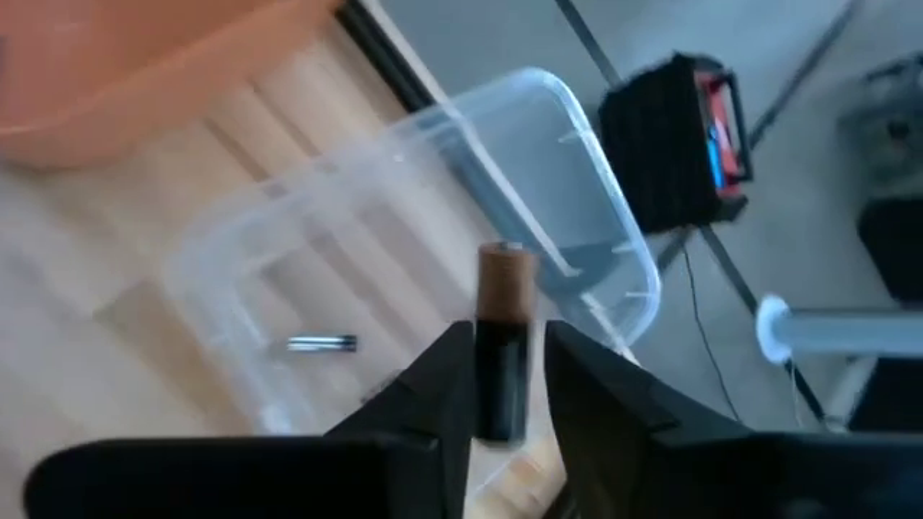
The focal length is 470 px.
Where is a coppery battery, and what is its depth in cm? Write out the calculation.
Location: (505, 315)
Edge pixels: (498, 443), (508, 243)
Span in pixels = √((508 - 498)² + (443 - 243)²) = 200 px
Physical span ≈ 4.6 cm
Depth = focal length × physical span / span in pixels = 470 × 4.6 / 200 = 10.8 cm
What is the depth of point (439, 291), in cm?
41.2
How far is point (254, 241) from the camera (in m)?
0.344
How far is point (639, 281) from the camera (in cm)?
34.0
